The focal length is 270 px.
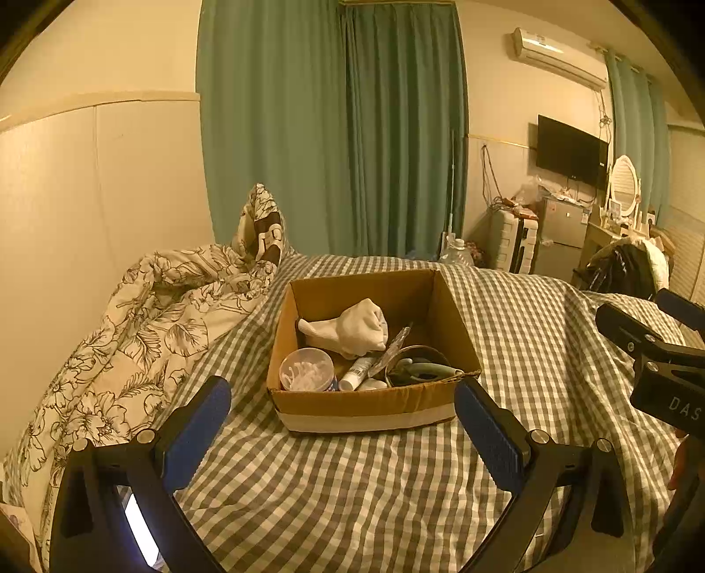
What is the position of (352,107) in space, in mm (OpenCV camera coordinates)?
(87, -1535, 1751)

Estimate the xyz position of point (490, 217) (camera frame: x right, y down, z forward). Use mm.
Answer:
(1164, -658, 1822)

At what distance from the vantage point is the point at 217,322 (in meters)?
0.402

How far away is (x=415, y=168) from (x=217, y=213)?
1717mm

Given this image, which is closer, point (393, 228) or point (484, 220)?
point (484, 220)

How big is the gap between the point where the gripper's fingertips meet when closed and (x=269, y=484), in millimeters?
190

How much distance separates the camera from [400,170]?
195.2 centimetres

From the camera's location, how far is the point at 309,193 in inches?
53.26

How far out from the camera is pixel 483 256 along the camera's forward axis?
1.818m

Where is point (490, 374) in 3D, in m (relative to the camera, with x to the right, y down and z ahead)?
(0.217, 0.107, 0.345)

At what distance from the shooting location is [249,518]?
0.165 meters

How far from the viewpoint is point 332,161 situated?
5.383 feet

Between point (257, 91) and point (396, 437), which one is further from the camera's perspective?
point (257, 91)

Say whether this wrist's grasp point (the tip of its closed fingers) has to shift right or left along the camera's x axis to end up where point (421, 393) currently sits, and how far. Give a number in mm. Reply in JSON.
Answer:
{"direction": "right", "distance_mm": 78}

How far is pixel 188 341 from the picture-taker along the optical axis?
369mm

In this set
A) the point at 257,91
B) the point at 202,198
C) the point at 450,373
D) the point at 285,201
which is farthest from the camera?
the point at 285,201

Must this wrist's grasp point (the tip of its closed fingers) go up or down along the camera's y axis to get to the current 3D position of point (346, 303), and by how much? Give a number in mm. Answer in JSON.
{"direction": "up", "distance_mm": 31}

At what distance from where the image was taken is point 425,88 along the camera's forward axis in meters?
1.570

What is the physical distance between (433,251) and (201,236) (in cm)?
197.0

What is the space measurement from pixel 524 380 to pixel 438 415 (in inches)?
6.45

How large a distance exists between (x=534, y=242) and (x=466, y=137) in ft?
3.126

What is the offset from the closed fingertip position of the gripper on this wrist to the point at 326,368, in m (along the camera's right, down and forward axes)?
(-0.017, 0.039, 0.161)

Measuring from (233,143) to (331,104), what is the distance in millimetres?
1044

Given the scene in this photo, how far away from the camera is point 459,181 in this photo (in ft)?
6.156

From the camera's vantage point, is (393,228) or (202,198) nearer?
(202,198)

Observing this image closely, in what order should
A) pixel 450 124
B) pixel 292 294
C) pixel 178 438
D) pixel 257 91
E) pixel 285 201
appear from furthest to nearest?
1. pixel 450 124
2. pixel 285 201
3. pixel 257 91
4. pixel 292 294
5. pixel 178 438

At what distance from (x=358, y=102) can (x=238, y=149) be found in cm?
145.5
